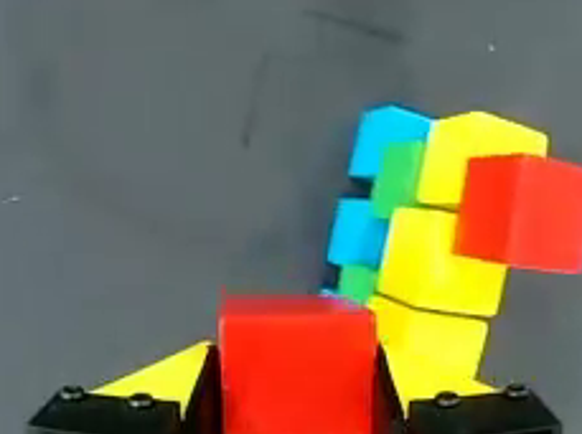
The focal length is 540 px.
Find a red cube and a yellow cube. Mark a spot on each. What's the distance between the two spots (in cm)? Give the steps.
Red cube: pixel (527, 204), depth ≈ 13.1 cm
Yellow cube: pixel (425, 272), depth ≈ 15.5 cm
Difference across the image ≈ 3.1 cm
Depth difference = 15.5 - 13.1 = 2.4 cm
Straight-line distance = sqrt(difference across the image^2 + depth difference^2) = sqrt(3.1^2 + 2.4^2) = 3.9 cm
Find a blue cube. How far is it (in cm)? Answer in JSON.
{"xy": [390, 123], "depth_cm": 22.3}
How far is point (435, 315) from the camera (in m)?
0.15
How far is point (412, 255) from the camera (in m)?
0.16
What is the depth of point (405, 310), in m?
0.16
